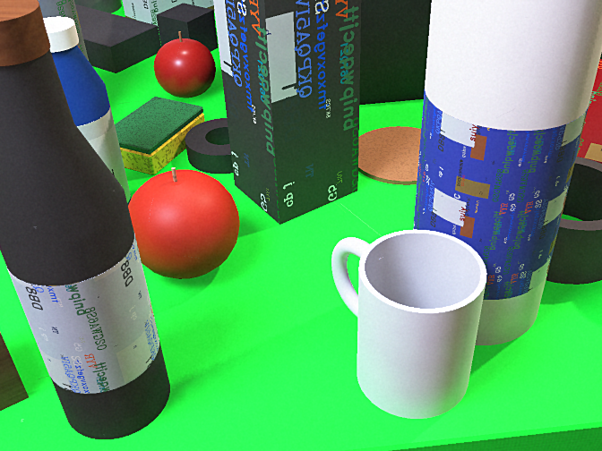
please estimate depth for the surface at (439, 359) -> 352 mm.
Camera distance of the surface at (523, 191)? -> 352 mm.
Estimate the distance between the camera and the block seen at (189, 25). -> 766 mm.
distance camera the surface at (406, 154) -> 603 mm.
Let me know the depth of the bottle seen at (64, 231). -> 297 mm.
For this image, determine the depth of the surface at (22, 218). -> 294 mm.
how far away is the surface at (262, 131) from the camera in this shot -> 496 mm.
